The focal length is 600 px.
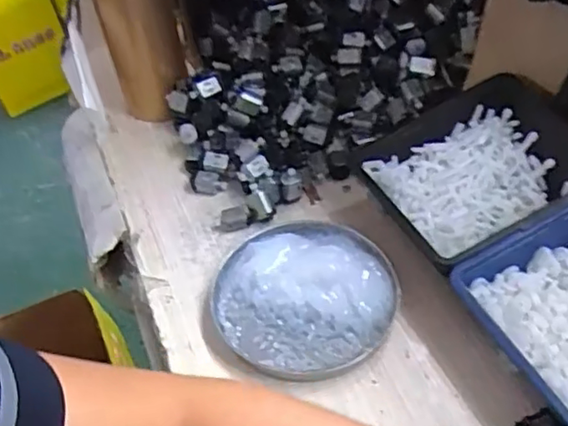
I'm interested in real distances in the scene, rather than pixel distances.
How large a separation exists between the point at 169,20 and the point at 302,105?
180 mm

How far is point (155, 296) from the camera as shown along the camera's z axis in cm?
50.5

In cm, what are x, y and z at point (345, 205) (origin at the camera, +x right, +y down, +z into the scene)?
(5.9, -0.5, 57.2)

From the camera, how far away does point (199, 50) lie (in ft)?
2.224

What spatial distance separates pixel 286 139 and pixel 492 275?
23.8cm

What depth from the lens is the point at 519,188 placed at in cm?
51.6

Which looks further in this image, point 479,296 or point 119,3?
point 119,3

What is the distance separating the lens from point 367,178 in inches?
20.55

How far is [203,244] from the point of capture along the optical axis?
1.764 ft

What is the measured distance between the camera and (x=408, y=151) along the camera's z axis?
0.534 meters

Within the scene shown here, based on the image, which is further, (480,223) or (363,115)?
(363,115)

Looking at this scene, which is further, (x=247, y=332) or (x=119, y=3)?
(x=119, y=3)

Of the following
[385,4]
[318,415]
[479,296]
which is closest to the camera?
[318,415]

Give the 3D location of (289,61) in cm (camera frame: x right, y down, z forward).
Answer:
(0.6, -14.3, 60.9)

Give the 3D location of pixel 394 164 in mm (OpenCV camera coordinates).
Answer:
(98, -41, 534)

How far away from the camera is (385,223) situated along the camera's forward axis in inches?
21.97

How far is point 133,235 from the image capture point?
55.3 cm

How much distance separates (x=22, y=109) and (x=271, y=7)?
1446mm

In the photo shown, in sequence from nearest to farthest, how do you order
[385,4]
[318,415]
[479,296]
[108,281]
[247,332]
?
[318,415] → [479,296] → [247,332] → [108,281] → [385,4]

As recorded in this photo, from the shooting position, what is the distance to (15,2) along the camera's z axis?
1777 mm

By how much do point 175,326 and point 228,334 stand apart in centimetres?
4.7

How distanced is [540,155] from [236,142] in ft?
0.898

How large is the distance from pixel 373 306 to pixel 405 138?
159mm
